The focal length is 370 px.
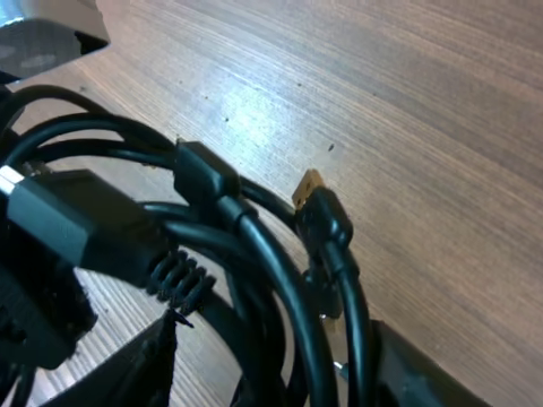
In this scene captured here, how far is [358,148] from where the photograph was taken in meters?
0.309

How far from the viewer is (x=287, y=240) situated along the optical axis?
1.012 feet

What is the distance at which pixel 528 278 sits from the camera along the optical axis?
0.246 meters

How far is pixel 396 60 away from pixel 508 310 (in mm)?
216

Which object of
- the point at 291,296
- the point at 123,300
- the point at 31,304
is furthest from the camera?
the point at 123,300

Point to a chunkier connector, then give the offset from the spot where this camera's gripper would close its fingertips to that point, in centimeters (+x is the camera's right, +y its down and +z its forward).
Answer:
(49,209), offset (-5.3, -3.3, -0.7)

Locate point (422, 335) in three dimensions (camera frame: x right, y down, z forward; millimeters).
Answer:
(107, 93, 258)

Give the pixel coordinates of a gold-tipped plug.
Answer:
(308, 184)

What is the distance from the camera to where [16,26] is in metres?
0.089

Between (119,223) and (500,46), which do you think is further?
(500,46)

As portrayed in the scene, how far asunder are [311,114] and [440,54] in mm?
118

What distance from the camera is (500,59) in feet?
0.949

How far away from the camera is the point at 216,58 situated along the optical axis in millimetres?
384

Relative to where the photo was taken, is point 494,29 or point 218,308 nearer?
point 218,308

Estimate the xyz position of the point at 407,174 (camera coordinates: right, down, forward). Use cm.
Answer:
(10.8, -2.3, 29.0)

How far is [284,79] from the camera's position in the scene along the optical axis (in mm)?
350

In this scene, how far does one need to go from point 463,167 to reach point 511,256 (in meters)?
0.072

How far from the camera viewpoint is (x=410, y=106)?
0.303 meters

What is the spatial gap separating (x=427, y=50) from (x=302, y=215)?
10.62 inches
